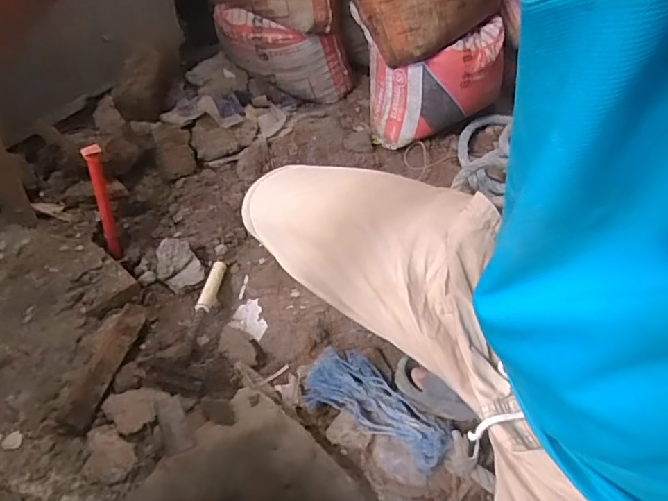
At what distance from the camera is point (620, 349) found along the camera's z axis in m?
0.24

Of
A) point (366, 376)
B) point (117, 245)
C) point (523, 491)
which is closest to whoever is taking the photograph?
point (523, 491)

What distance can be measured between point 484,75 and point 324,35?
371mm

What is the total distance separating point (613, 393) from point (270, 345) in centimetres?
75.0

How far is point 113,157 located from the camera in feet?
3.66

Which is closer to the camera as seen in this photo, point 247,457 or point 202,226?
point 247,457

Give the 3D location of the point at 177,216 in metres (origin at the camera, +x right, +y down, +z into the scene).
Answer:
(-0.331, -0.073, 1.134)

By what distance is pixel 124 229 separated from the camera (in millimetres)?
1113

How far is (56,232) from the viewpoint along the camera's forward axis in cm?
106.1

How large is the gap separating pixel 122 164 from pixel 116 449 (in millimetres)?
594

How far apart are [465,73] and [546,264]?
988 mm

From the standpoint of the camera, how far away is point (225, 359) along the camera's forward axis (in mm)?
918

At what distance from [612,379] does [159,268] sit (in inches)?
35.88

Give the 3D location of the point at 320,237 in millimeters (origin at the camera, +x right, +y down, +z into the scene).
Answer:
(-16, -16, 644)

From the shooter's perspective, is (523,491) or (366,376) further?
(366,376)

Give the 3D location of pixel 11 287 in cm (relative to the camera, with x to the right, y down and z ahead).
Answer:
(-56.2, 6.5, 94.6)

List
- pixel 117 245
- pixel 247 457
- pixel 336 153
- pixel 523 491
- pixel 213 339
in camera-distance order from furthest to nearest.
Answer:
pixel 336 153, pixel 117 245, pixel 213 339, pixel 247 457, pixel 523 491

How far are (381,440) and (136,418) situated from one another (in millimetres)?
371

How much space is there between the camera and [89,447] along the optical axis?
0.78m

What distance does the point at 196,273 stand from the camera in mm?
1040

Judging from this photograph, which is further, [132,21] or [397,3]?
[132,21]

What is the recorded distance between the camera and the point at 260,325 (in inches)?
39.16

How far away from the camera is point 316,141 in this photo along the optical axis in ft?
3.98
